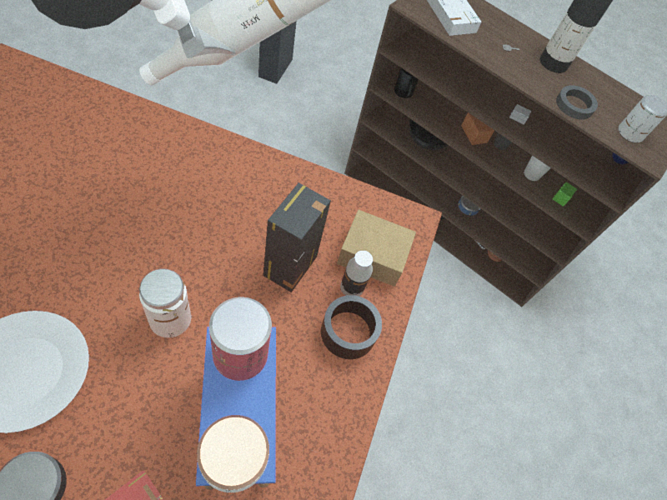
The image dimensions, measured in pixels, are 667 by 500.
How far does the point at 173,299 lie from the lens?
2.523ft

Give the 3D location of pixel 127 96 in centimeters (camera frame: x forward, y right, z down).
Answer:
(111.7, -43.5, -32.5)

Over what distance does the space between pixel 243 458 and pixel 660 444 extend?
182.4 cm

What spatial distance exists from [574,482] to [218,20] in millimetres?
1777

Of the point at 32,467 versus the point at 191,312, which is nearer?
the point at 32,467

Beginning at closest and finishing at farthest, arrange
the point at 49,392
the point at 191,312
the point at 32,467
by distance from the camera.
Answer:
the point at 32,467, the point at 49,392, the point at 191,312

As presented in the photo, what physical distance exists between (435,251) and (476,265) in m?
0.172

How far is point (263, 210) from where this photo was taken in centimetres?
102.1

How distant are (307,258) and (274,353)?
0.721 ft

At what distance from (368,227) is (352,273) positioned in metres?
0.119

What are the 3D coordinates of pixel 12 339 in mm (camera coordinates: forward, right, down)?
(821, -498, 139)

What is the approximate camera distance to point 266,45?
2329 millimetres

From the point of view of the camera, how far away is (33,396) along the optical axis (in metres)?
0.785

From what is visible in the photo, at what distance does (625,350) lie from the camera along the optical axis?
2041mm

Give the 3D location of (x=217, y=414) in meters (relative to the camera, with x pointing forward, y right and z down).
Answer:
(0.679, -0.149, 0.211)

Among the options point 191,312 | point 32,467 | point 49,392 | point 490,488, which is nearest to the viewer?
point 32,467

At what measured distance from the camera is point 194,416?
2.655 ft

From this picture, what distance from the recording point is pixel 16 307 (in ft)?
2.797

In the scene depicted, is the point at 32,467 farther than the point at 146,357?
No

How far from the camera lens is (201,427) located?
0.668 metres

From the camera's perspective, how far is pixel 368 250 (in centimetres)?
94.4

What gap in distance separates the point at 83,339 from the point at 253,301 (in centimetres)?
35.0
